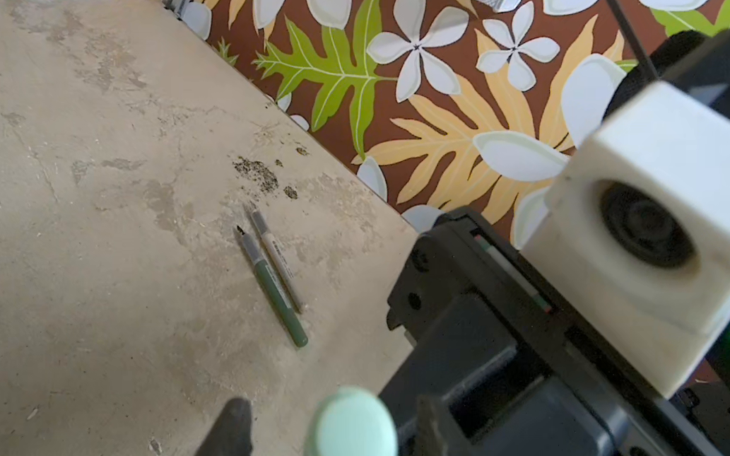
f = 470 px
The surface at (133, 142) appears at a camera distance of 45 cm.
The surface at (52, 65) is at a depth of 45 cm.
The 3D distance between the surface at (608, 255) and the surface at (133, 142) comes to 45 cm.
Looking through the camera, the surface at (366, 83) is about 69 cm away.
Along the camera's viewing axis, the surface at (328, 233) is 54 cm out.
